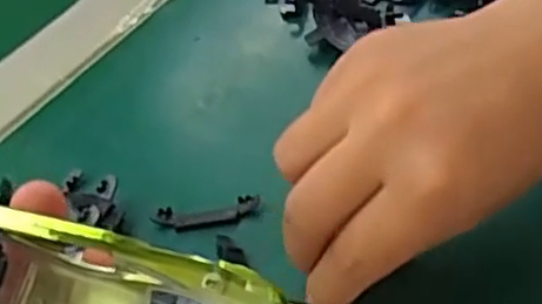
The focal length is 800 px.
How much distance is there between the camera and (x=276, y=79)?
397mm

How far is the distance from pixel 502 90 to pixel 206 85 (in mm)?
185

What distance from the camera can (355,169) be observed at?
23.9 cm

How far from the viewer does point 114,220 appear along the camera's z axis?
0.32 meters

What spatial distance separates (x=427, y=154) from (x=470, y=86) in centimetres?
2.8

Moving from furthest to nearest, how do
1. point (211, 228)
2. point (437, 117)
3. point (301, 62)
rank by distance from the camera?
1. point (301, 62)
2. point (211, 228)
3. point (437, 117)

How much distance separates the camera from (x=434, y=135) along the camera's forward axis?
0.762 feet

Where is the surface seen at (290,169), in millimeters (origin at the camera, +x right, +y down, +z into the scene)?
(7, 6, 263)

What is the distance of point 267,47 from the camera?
401 mm

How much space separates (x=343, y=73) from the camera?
0.851 feet

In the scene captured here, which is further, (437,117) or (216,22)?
(216,22)

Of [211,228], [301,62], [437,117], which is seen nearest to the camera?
[437,117]

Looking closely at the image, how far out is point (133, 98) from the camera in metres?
0.39

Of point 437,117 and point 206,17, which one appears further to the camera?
point 206,17

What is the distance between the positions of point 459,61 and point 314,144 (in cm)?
5.3

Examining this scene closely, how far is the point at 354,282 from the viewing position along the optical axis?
253 mm

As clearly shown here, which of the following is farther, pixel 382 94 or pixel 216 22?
pixel 216 22

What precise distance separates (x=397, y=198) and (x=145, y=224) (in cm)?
12.2

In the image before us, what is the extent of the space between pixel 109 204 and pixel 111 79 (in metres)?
0.09

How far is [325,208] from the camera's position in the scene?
247mm

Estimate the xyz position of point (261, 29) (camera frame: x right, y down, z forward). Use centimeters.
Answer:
(-0.5, -6.2, 40.5)

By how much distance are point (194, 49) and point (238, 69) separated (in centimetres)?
2.4

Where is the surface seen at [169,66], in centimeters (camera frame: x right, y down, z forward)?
(-4.9, -4.2, 39.7)
